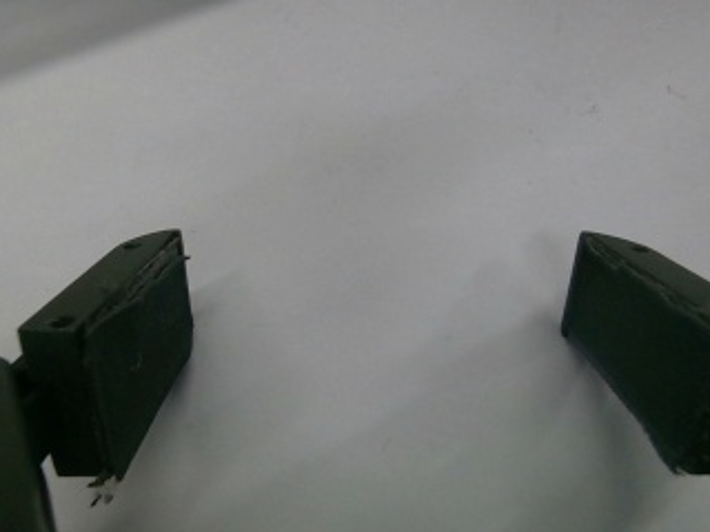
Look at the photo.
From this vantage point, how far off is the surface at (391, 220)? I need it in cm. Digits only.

12

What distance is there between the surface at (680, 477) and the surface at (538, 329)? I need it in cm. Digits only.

4

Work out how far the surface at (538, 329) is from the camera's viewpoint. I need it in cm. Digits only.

11

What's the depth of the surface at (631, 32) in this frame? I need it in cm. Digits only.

15

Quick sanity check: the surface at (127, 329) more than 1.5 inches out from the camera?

Yes.

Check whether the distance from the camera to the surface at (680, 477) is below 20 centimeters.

Yes.

